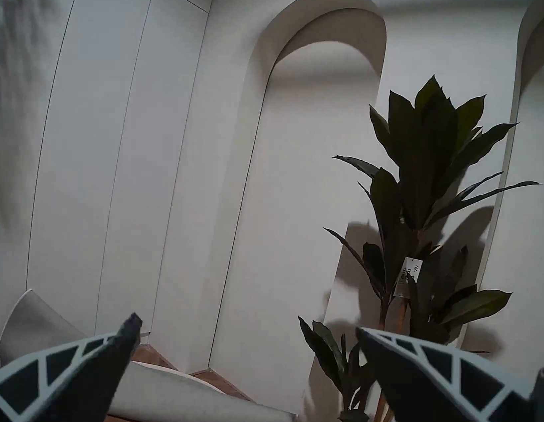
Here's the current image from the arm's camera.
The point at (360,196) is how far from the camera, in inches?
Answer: It's 51.0 inches away.
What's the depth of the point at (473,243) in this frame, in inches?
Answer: Its depth is about 39.4 inches.
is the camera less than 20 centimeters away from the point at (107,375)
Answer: Yes
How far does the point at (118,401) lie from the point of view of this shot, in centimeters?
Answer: Approximately 128.8 centimeters.
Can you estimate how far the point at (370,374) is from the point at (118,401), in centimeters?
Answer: It's about 114.4 centimeters.
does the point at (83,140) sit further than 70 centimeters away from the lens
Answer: Yes
